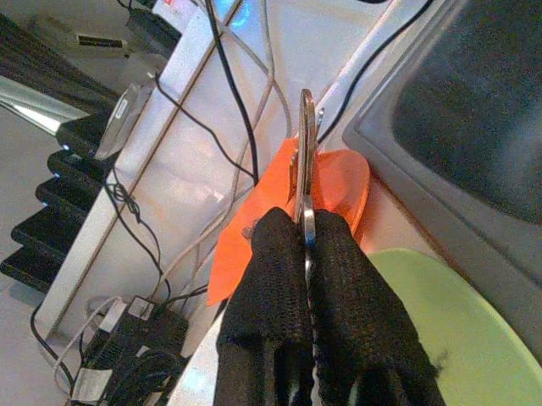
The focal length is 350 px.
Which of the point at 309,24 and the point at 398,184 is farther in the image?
the point at 309,24

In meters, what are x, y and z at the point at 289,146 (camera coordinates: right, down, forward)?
(0.017, -0.063, 0.380)

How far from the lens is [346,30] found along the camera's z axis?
44.3 centimetres

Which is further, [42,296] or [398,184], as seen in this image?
[42,296]

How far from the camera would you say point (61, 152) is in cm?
57.2

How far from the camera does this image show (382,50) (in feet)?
1.440

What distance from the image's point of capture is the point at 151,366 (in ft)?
1.484

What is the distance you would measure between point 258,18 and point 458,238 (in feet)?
1.234

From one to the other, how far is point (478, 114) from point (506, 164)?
0.062 metres

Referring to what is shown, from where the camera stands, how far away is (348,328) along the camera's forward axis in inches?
2.43

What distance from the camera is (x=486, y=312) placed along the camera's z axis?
13.1cm

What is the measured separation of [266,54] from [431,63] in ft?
0.602

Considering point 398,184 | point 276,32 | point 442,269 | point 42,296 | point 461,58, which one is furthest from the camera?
point 42,296

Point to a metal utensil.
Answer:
(305,161)

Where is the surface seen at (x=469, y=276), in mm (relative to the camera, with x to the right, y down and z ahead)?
(89, 33, 155)

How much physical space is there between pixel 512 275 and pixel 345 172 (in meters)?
0.208

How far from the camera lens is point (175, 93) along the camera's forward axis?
17.94 inches

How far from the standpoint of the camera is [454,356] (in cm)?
12.5
